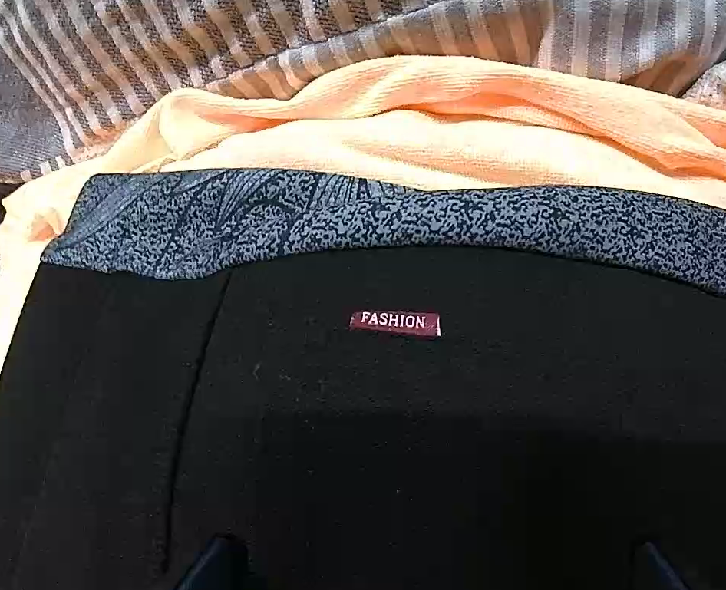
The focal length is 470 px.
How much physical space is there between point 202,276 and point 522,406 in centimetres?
12.1

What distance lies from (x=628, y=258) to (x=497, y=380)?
0.207ft

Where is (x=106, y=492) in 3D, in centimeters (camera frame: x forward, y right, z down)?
(12.9, -8.7, 5.8)

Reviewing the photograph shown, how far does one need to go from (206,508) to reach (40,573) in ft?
0.253

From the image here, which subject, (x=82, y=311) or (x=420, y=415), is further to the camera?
(x=82, y=311)

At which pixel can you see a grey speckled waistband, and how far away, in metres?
[504, 222], 0.153 metres

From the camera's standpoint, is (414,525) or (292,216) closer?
(414,525)

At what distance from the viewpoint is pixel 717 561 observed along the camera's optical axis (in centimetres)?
8.4

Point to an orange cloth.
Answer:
(504, 123)

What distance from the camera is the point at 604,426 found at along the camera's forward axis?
0.369 feet

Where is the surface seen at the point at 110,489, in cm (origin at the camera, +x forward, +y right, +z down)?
(13.0, -8.5, 5.7)

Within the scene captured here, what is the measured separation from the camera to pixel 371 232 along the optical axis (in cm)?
16.2

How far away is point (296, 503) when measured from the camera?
0.383ft

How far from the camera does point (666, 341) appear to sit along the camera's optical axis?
4.80 inches

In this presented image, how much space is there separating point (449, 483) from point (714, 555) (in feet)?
0.257

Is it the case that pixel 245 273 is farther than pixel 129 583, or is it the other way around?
pixel 245 273

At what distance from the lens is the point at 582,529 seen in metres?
0.099

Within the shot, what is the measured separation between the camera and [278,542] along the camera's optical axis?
0.111m

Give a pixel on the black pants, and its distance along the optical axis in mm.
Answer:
(466, 491), 110 mm

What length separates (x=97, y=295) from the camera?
0.180 meters
